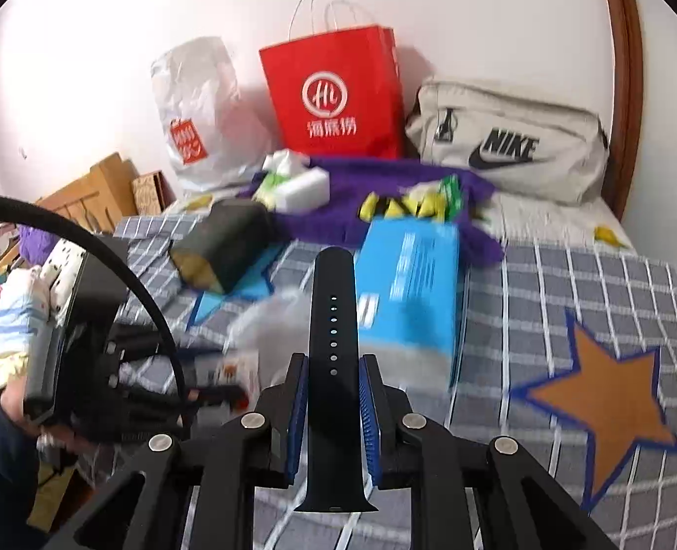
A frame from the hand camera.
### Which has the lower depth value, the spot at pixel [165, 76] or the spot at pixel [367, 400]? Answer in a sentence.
The nearer one is the spot at pixel [367, 400].

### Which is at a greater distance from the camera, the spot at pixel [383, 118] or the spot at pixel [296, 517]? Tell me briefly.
Looks like the spot at pixel [383, 118].

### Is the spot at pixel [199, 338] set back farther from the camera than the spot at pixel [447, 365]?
yes

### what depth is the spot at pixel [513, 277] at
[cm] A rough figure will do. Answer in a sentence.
The depth is 28cm.

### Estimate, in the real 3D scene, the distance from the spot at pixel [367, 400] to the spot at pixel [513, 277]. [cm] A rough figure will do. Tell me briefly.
approx 26cm

